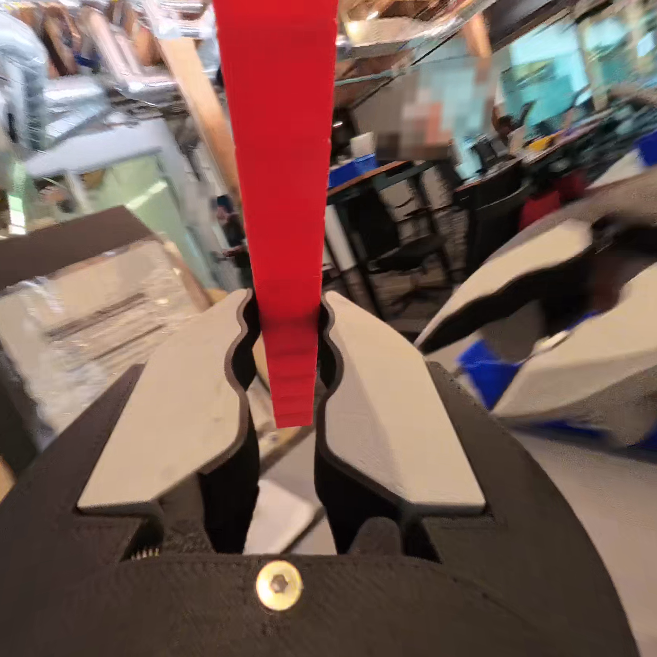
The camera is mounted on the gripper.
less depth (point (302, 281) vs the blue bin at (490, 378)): Point (302, 281).
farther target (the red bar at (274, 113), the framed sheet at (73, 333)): The framed sheet.
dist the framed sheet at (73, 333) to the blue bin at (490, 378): 53.3 centimetres.
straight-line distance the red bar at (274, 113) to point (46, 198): 497.0 centimetres.
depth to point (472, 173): 491.9 centimetres.
